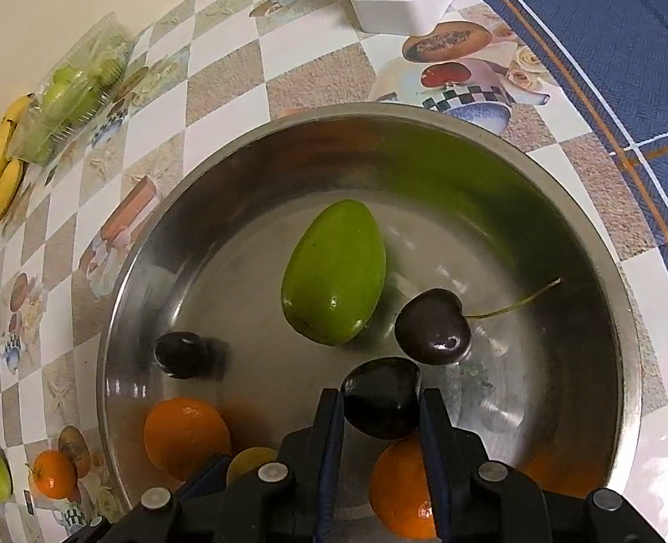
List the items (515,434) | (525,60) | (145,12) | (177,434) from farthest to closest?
(145,12)
(525,60)
(177,434)
(515,434)

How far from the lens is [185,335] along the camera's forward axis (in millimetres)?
175

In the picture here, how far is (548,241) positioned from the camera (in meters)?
0.118

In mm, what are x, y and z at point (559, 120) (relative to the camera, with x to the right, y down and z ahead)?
(105, -75, 151)

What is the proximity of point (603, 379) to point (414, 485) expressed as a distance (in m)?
0.071

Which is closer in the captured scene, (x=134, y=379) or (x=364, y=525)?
(x=364, y=525)

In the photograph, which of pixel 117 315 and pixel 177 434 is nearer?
pixel 177 434

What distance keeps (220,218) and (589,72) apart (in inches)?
8.35

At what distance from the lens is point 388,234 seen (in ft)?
0.541

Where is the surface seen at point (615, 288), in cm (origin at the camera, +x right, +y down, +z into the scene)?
(8.7, 0.4, 9.6)

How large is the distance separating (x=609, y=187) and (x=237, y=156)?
0.171 metres

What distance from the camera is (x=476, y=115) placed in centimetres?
16.7

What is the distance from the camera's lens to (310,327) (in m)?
0.137

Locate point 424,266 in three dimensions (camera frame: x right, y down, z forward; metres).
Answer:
(0.037, -0.002, 0.155)

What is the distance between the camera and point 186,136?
0.246 m

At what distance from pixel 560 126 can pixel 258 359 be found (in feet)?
0.596

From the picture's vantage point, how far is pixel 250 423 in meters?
0.166

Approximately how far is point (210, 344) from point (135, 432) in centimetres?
6.5

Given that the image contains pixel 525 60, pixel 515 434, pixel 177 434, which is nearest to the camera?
pixel 515 434

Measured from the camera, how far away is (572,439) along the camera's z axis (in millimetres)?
105

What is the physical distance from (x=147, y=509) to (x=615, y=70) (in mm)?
264

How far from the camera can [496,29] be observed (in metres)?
0.180

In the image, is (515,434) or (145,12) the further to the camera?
(145,12)
